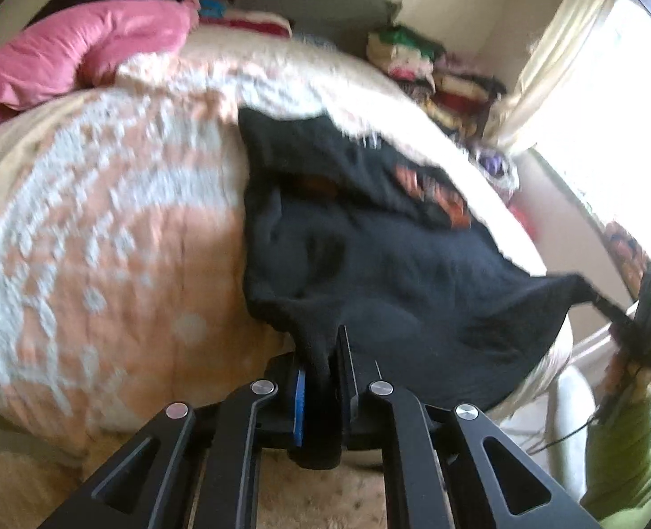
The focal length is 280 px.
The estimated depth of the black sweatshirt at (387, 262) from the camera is 25.4 centimeters.
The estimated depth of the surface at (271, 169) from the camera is 26.6 centimeters.
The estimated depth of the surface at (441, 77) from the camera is 143.2 centimeters.
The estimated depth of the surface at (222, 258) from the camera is 20.0 centimeters.
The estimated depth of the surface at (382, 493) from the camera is 15.4 centimeters.
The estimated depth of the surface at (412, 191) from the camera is 37.7 centimeters.
